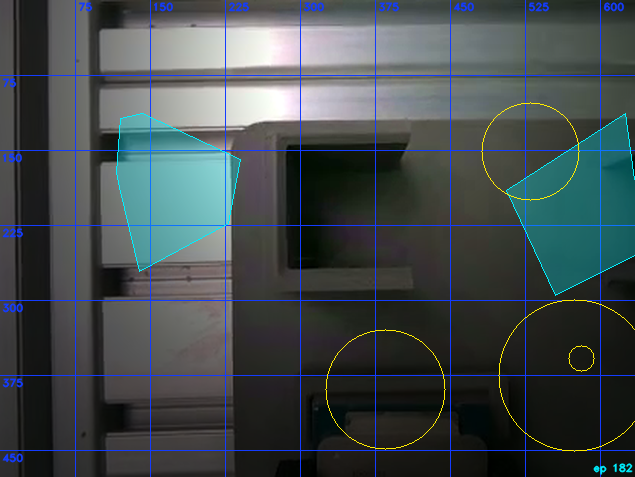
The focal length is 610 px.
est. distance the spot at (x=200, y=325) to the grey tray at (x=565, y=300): 10.7 cm
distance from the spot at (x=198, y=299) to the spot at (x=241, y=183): 3.7 cm
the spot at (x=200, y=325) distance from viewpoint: 18.2 cm
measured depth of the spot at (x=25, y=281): 18.4 cm
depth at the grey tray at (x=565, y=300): 17.0 cm
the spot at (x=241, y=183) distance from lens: 17.7 cm
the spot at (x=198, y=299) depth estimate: 18.2 cm
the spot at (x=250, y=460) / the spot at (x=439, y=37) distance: 13.6 cm
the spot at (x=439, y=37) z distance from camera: 18.2 cm
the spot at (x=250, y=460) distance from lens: 17.1 cm
